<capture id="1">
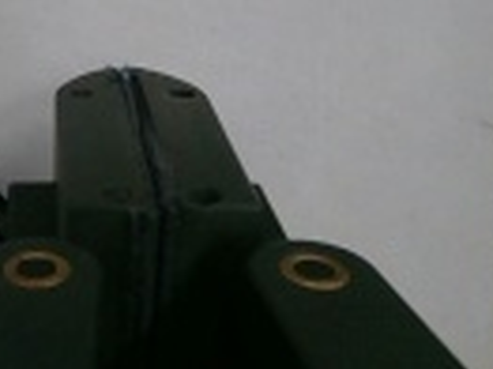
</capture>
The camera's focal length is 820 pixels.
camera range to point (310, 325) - 69 mm.
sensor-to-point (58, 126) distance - 88 mm.
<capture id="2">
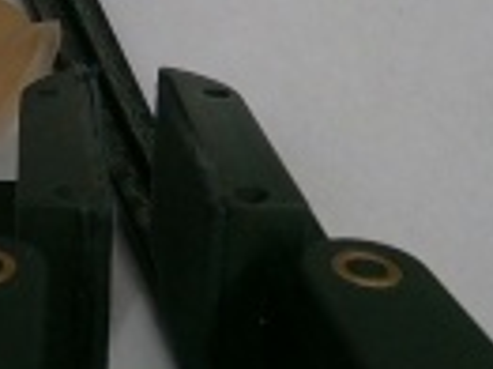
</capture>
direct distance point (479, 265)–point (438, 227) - 8 mm.
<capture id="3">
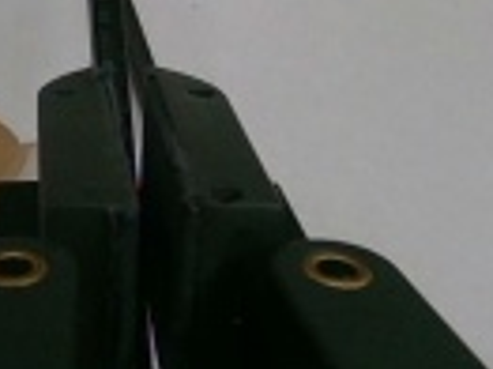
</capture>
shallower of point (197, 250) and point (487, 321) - Point (197, 250).
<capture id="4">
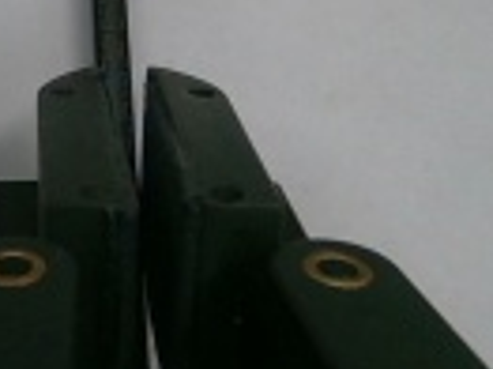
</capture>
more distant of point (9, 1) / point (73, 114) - Point (9, 1).
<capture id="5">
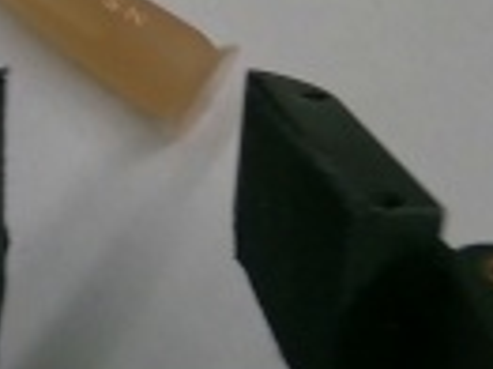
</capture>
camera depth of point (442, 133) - 180 mm.
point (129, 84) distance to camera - 153 mm.
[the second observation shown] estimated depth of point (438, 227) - 138 mm.
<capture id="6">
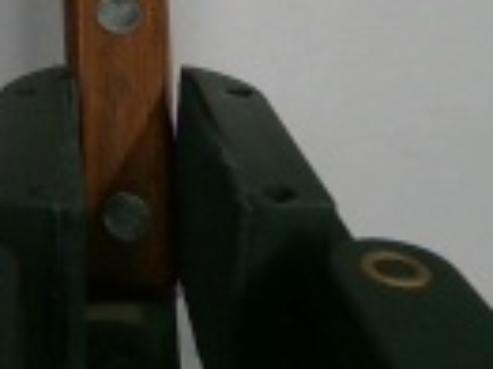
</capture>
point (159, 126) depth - 91 mm.
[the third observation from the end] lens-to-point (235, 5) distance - 131 mm.
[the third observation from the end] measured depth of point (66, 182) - 78 mm.
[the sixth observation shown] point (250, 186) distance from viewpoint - 75 mm.
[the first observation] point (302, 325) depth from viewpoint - 69 mm.
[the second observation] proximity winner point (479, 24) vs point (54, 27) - Point (54, 27).
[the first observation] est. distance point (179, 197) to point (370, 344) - 22 mm.
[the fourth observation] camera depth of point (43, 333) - 63 mm.
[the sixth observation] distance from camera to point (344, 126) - 138 mm.
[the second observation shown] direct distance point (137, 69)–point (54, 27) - 17 mm.
